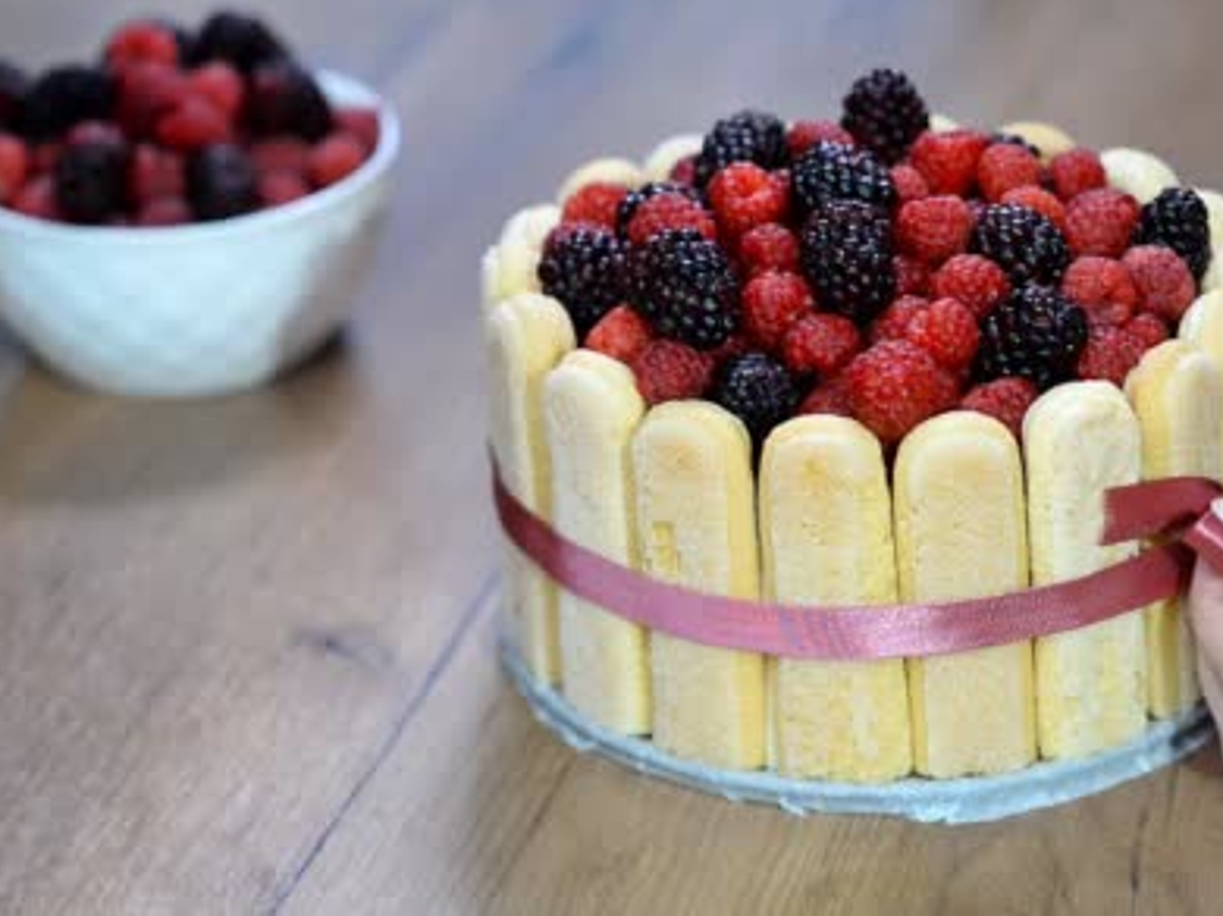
Question: Give the depth of the point at column 161, row 447 relative to the camera.
Answer: Around 1003 mm

Question: Estimate how far from the lens the bowl of berries at column 170, row 205 is.
Answer: Around 998 mm

Question: Estimate the distance between the camera and the blackberry at column 685, row 287.
Answer: Around 815 mm

Question: Is the white ceramic bowl at column 183, row 280 or the red satin ribbon at column 964, row 613 the nearer one?
Answer: The red satin ribbon

Question: Does the point at column 54, row 616 fall at a range of less than 2000 mm from the camera?
Answer: Yes

Question: Say the depth of the point at column 312, row 494.
Answer: Around 978 mm

